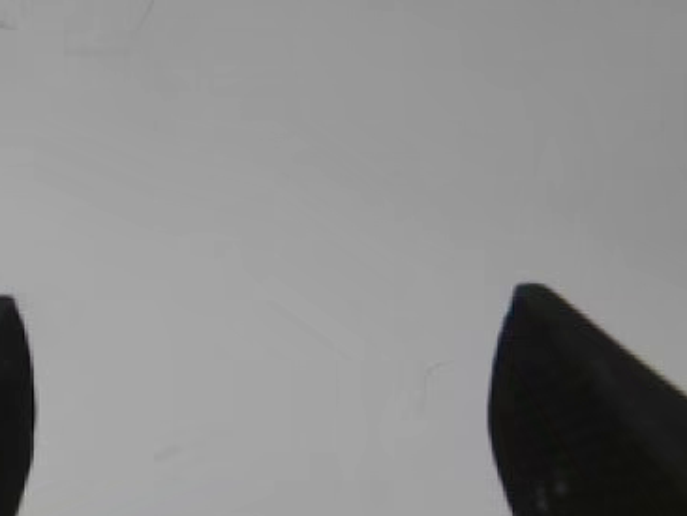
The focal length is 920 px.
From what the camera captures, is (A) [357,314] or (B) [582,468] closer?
(B) [582,468]

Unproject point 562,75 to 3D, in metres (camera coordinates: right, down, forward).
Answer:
(0.106, -0.089, 0.452)

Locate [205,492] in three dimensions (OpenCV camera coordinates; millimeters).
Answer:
(-47, 80, 321)

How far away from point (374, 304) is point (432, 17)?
0.560 feet

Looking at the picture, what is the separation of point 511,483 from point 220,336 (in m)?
0.241

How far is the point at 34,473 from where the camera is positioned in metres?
0.315

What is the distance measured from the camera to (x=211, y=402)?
1.110ft

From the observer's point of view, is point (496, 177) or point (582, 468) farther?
point (496, 177)

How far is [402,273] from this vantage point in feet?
1.245

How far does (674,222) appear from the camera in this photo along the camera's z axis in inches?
16.26

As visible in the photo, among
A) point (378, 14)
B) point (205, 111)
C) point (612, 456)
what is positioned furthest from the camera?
point (378, 14)

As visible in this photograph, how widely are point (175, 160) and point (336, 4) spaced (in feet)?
0.422

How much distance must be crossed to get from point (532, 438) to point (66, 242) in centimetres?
28.5

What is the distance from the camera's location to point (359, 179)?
15.81 inches

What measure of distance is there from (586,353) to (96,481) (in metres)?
0.249

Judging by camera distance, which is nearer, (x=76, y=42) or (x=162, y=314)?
(x=162, y=314)

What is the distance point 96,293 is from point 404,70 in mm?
184

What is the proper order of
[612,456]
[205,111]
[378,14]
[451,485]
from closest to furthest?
[612,456] < [451,485] < [205,111] < [378,14]

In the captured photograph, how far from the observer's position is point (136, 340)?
1.135 feet

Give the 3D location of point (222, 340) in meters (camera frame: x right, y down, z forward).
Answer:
(-0.046, 0.031, 0.351)

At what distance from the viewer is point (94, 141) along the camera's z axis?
39.2cm

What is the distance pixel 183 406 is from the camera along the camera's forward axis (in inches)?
13.22

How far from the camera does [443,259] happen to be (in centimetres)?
38.5
